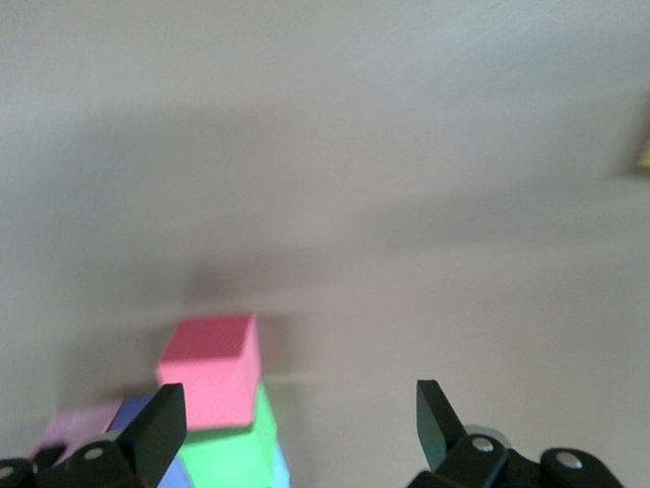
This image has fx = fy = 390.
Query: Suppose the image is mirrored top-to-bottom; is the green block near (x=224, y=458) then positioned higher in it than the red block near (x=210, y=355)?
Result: Yes
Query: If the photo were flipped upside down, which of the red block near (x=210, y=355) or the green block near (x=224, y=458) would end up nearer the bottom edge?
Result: The red block
